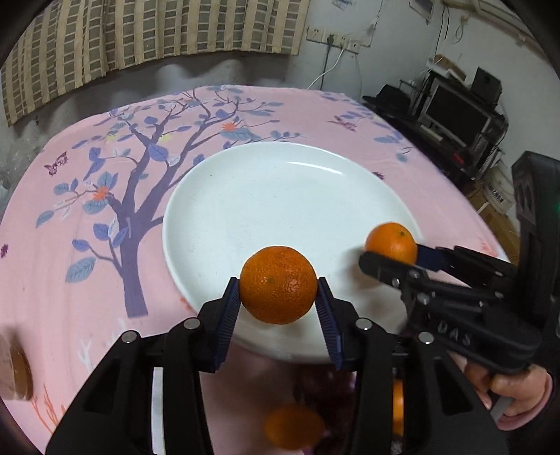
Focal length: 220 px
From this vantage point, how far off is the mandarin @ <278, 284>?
10.5 cm from the camera.
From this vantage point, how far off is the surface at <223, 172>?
23.5 cm from the camera.
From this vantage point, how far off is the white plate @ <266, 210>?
22.6 cm from the camera.
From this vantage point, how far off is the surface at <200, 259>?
17.0 cm from the camera.
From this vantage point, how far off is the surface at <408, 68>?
89.4 cm from the camera.
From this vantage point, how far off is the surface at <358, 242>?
21.6 cm from the camera.
